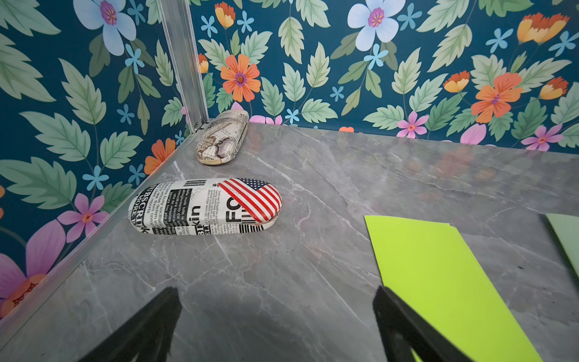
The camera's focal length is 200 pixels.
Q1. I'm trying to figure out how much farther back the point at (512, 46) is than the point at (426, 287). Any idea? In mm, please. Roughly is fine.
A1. 136 mm.

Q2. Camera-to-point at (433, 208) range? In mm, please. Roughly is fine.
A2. 274 mm.

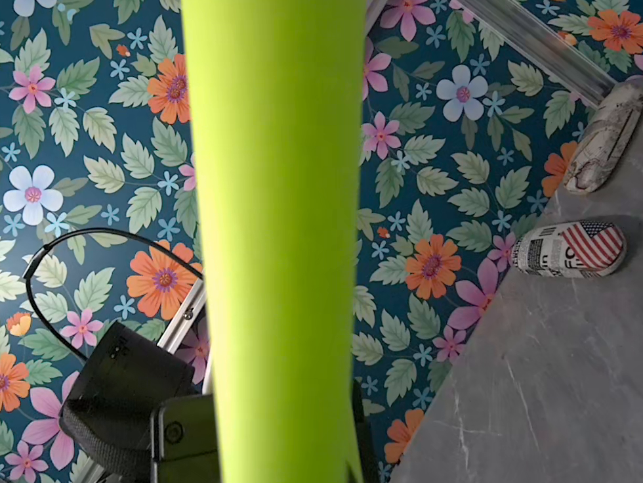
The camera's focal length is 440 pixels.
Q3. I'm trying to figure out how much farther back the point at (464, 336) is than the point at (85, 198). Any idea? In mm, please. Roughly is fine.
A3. 152 mm.

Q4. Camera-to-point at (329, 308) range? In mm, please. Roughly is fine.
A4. 52 mm.

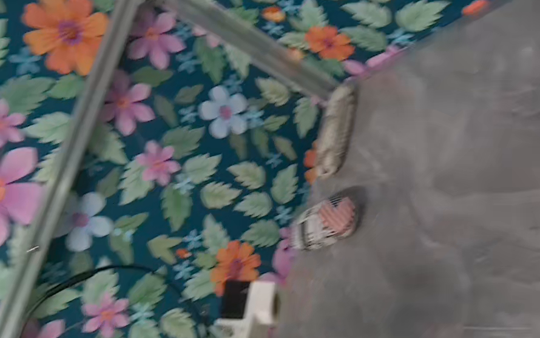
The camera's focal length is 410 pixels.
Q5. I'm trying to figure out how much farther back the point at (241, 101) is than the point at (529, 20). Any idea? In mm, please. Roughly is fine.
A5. 395 mm.

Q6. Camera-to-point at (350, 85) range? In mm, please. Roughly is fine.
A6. 737 mm.

